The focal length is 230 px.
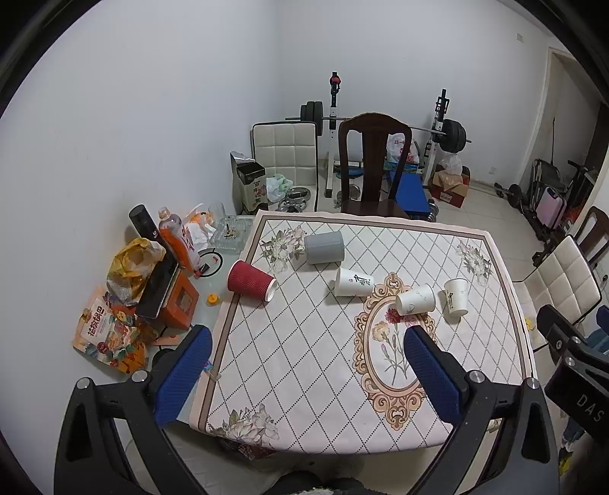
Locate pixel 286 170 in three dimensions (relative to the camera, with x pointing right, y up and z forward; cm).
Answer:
(-12.9, 57.2, 143.9)

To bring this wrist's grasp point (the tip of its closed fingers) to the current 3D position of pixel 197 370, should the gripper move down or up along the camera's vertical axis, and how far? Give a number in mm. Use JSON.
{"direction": "down", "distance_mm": 20}

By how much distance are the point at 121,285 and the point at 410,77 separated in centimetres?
260.9

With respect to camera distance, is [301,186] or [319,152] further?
[319,152]

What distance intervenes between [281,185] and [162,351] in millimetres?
1111

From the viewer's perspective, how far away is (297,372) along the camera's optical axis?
0.479 meters

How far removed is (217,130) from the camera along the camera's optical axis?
3.035 ft

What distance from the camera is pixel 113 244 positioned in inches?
18.15

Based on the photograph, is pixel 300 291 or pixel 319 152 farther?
pixel 319 152

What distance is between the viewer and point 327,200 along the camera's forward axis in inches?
80.82

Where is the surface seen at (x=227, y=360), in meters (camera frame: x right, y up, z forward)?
(-0.187, -0.242, 0.498)

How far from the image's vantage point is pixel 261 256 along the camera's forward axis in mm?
702

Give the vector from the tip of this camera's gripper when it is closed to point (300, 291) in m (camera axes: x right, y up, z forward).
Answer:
(-0.014, -0.054, 0.487)

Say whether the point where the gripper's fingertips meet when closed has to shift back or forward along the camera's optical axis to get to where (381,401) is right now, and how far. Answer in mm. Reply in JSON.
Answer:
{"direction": "forward", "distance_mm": 291}

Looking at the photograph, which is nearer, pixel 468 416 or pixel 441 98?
pixel 468 416

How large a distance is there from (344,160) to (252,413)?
49.11 inches

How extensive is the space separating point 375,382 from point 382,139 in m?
1.202

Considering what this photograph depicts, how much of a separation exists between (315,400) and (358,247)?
1.497 ft

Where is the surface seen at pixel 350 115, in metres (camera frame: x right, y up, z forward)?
(0.448, 1.446, 2.016)

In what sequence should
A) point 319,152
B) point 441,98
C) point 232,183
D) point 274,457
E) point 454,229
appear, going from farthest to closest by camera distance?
point 319,152 → point 441,98 → point 232,183 → point 454,229 → point 274,457

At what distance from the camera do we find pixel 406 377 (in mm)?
451

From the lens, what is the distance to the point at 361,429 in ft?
1.259

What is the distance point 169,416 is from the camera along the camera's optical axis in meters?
0.065

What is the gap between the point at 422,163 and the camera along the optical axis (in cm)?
210.7

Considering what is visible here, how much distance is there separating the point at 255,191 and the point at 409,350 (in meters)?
1.189

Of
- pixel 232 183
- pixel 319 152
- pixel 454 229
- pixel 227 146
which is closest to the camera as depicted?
pixel 454 229

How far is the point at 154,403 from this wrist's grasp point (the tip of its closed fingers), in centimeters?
9.1
